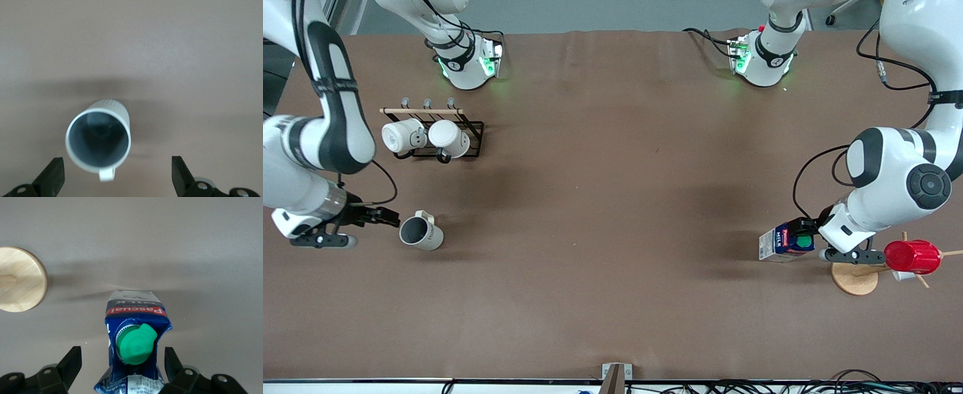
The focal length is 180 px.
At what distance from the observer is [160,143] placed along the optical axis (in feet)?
1.11

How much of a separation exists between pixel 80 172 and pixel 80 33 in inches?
10.05

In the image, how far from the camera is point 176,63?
31.2cm

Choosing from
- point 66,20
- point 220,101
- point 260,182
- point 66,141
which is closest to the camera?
point 66,141

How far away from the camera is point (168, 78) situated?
0.32 m

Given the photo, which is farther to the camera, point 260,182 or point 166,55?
point 260,182

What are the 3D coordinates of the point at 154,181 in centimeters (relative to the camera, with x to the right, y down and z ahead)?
(4.4, 15.8, 35.0)

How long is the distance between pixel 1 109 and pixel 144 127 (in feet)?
0.86

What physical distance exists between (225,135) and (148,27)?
0.23m

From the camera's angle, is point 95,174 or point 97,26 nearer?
point 97,26

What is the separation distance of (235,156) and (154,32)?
271 millimetres

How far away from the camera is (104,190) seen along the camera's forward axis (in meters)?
0.35

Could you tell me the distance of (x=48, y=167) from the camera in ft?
0.43

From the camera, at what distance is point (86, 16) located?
30.1 cm

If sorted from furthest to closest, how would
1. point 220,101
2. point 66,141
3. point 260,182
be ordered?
point 260,182 > point 220,101 > point 66,141

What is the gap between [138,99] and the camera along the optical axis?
0.32 meters

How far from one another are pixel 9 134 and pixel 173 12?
367 millimetres

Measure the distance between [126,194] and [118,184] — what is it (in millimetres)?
25

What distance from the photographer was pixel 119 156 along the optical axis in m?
0.25

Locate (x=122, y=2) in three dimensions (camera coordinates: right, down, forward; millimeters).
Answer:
(-14, -159, 297)

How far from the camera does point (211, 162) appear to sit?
1.123 ft

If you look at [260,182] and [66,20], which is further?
[260,182]

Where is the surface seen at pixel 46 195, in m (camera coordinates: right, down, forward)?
(-0.056, 0.063, 0.119)
